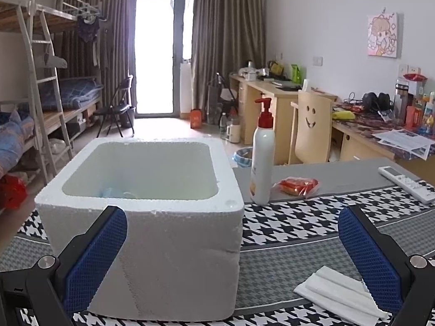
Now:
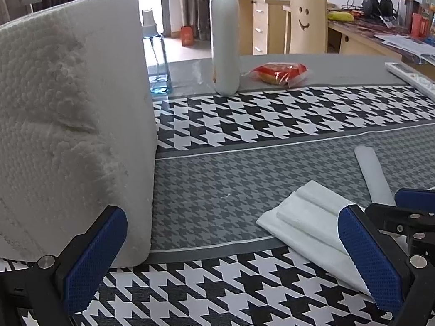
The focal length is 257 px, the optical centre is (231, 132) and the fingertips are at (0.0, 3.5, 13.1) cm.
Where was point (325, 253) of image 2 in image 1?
[335, 305]
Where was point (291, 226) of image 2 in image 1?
[314, 292]
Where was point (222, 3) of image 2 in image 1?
[265, 140]
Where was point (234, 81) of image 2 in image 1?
[267, 194]
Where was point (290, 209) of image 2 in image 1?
[312, 283]
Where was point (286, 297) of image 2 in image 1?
out of view
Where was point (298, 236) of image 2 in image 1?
[319, 297]
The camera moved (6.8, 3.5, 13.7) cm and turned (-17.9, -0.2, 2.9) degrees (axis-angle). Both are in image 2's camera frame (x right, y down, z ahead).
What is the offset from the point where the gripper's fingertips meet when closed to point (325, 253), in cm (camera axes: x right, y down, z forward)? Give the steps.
Match in image 1: (335, 305)
Lens distortion: too large to triangulate
Depth by eye ≈ 15.5 cm
Right of the camera ≈ 6.5 cm
Down from the camera ≈ 8.3 cm
From the fingertips = (right, down, depth) - fingertips = (6.5, 8.3, 15.5) - (0.0, 3.5, 13.1) = (6.5, 4.8, 2.4) cm
Between the fingers? no
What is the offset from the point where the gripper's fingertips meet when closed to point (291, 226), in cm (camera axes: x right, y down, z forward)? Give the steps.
Match in image 1: (314, 292)
Lens distortion: too large to triangulate
Depth by eye ≈ 17.6 cm
Right of the camera ≈ 4.4 cm
Down from the camera ≈ 6.9 cm
From the fingertips = (right, down, depth) - fingertips = (4.4, 6.9, 17.6) - (0.0, 3.5, 13.1) = (4.4, 3.4, 4.5) cm
Between the fingers? no
